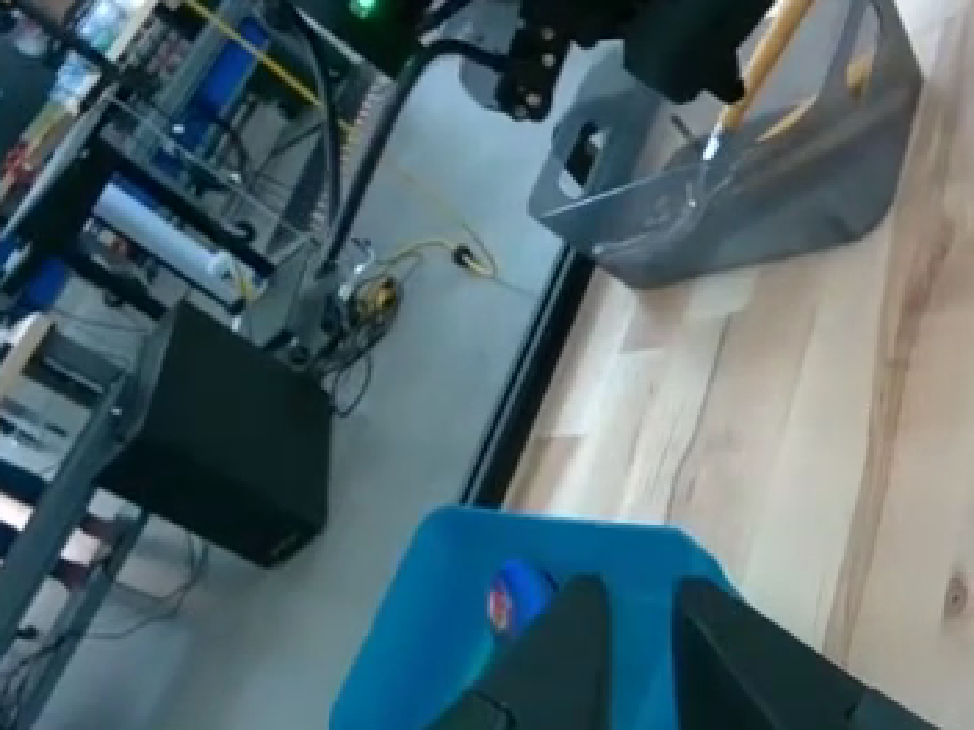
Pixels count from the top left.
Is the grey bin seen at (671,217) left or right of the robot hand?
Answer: right
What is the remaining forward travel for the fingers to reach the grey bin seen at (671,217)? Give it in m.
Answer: 0.400
